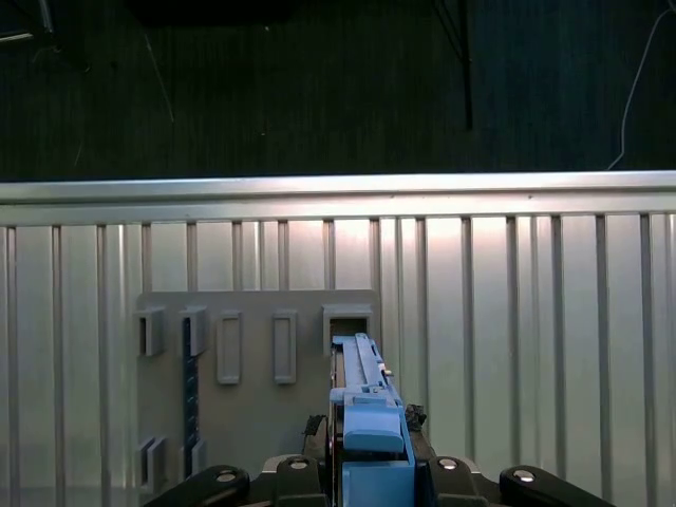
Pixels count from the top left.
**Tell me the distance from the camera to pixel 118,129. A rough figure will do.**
1187mm.

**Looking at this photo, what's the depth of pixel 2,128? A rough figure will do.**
1190mm.

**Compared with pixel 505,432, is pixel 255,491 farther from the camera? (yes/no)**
No.

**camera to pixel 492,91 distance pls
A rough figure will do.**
1185mm.

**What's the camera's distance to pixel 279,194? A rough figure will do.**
360mm.

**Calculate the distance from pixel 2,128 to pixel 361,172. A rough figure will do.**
1041mm.

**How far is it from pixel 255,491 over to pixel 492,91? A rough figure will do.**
1292mm.

